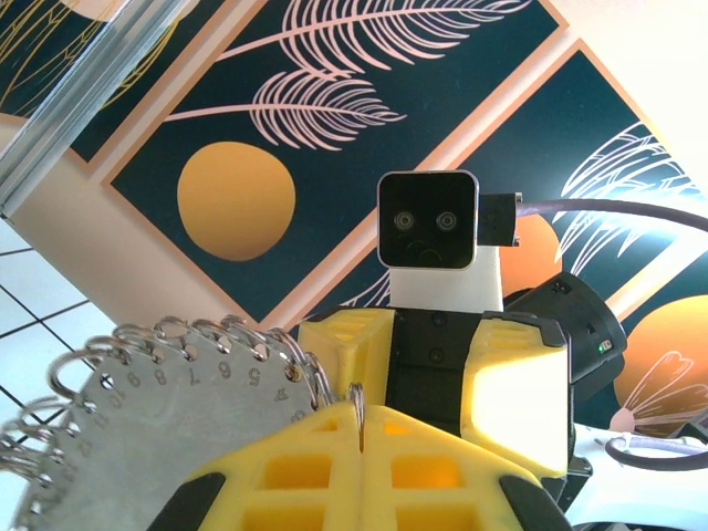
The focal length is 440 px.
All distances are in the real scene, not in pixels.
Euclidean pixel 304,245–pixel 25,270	363 millimetres.
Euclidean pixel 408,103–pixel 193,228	369 millimetres.
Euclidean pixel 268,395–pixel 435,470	57 millimetres.
